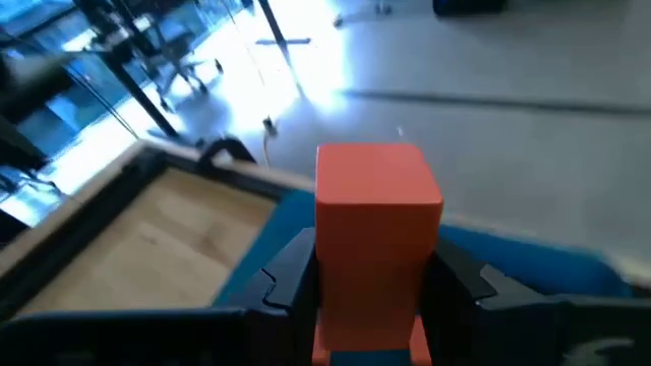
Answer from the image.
[request] As seen in the photo, which lies farther from the camera: point x=130, y=129 or point x=281, y=243?
[reply] point x=130, y=129
[request] Give me the depth of point x=173, y=119. [m] Round it.
[reply] 2.7
[request] Please report the distance between the lens and point x=249, y=108. [m] Round it.
[reply] 2.4
[request] I'd like the distance from the camera to point x=166, y=177. [m] Round it.
[reply] 0.5
[request] Please report the distance between the lens and point x=512, y=117. [m] Round it.
[reply] 1.6
[request] I want to know how far point x=314, y=315 is from the camera. [m] Round it.
[reply] 0.1
